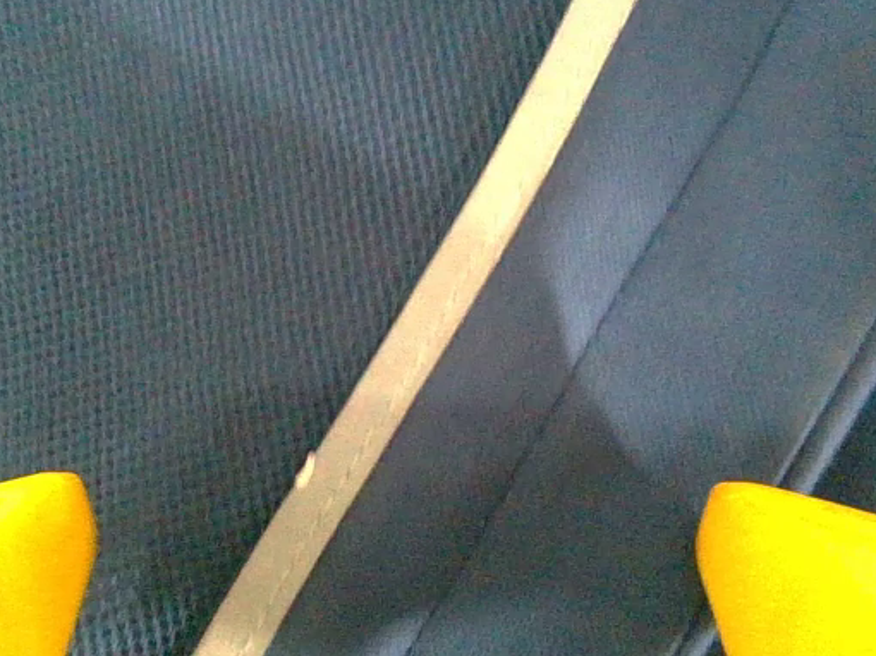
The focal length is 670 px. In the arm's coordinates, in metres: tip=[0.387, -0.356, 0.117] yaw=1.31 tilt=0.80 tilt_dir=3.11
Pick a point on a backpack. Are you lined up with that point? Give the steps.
Backpack: pixel (188, 241)
Going straight down, the gripper lands at: (406, 513)
Gap right in the image: about -0.043 m
Gap up in the image: about 0.049 m
Image right, in the arm's axes = (cos(yaw), sin(yaw)) = (cos(1.31), sin(1.31)) = (0.258, 0.966)
Image up, in the arm's axes = (-sin(yaw), cos(yaw)) = (-0.966, 0.258)
Move = gap right * image right + gap up * image up = -0.043 * (0.258, 0.966) + 0.049 * (-0.966, 0.258) = (-0.058, -0.029) m
Target = tip + move = (0.387, -0.356) + (-0.058, -0.029) = (0.329, -0.385) m
Length of the move = sqrt((-0.058)^2 + (-0.029)^2) = 0.065 m
Lined up (within 0.02 m)? 0.065 >= 0.02, so no
